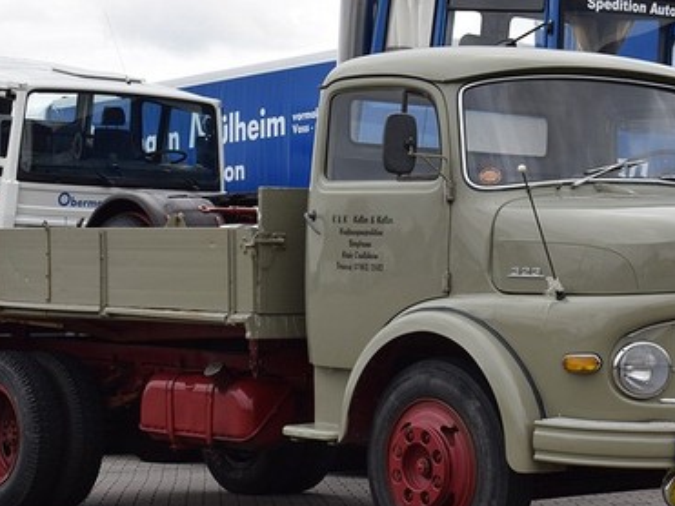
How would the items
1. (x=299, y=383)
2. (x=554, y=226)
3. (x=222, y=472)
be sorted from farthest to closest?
(x=222, y=472)
(x=299, y=383)
(x=554, y=226)

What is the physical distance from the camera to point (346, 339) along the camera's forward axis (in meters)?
9.66

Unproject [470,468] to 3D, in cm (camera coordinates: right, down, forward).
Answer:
(59, 95, 868)

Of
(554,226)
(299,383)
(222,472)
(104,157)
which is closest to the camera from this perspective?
(554,226)

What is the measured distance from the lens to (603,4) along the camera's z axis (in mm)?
13641

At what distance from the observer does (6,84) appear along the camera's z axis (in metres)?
15.6

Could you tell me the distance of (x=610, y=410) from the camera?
330 inches

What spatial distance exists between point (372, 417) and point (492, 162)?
4.57 feet

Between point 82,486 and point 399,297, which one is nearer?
point 399,297

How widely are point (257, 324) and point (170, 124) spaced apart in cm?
668

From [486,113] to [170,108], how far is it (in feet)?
24.4

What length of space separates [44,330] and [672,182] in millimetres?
4530

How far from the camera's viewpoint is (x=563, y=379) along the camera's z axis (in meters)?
8.45

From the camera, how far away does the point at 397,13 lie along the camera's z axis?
14149 mm

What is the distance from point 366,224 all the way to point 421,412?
1071 millimetres

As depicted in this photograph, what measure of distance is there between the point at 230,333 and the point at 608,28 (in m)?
4.55

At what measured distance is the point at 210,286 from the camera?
33.6 feet

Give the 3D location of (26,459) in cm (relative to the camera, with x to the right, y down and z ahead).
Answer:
(-178, 118, 1133)

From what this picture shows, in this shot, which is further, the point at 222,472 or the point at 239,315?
the point at 222,472

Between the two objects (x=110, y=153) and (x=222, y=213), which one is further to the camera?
(x=110, y=153)

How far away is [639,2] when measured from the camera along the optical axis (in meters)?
13.8

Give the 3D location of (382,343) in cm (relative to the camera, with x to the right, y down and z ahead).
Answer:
(21, 42, 915)

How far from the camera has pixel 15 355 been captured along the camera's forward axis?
11720 millimetres
